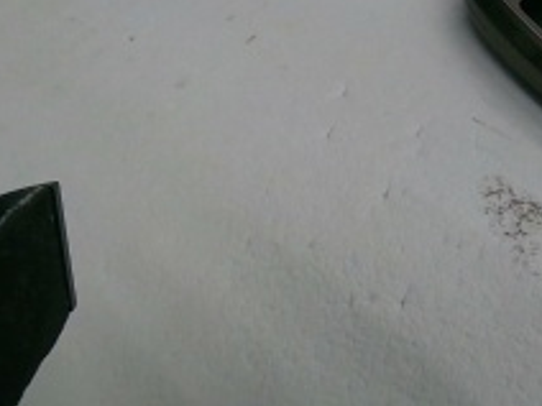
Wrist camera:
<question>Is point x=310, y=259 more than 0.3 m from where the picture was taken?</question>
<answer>no</answer>
